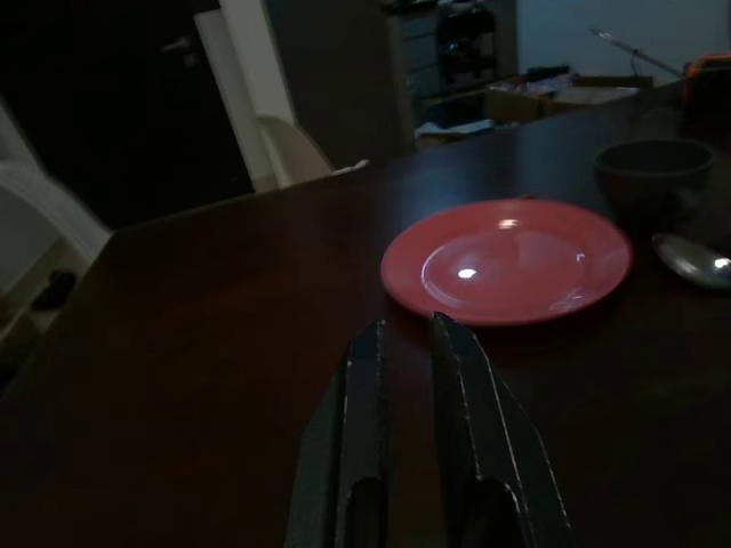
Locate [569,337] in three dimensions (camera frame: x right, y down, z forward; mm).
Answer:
(134, 45, 316)

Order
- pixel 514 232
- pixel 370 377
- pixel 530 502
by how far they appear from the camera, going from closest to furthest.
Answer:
pixel 530 502, pixel 370 377, pixel 514 232

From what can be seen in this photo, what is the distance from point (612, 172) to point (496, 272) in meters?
0.140

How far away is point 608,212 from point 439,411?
0.456 meters

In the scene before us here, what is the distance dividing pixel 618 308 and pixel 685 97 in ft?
1.690

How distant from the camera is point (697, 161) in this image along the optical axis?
1.374 feet

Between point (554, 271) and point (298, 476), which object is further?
point (554, 271)

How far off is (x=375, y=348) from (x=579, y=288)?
0.309 m

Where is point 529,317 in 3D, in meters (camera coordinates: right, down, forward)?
(0.109, 0.032, 0.323)

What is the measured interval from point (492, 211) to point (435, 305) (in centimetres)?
15.9

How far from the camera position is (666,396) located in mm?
265

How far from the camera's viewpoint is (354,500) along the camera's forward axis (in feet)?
0.211

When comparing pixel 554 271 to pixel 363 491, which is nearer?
pixel 363 491

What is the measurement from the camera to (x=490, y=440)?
0.071 meters

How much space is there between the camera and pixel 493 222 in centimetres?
46.9

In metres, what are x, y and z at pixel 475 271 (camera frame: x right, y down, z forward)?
(0.090, 0.000, 0.408)

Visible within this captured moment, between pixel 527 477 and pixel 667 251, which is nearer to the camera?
pixel 527 477

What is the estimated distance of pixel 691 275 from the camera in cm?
34.7

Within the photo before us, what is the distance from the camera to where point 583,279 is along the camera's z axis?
36.8 centimetres

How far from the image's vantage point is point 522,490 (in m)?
0.064

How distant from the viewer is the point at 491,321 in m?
0.331

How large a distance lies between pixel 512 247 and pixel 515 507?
0.386 meters

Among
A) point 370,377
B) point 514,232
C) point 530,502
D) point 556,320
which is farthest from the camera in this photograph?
point 514,232
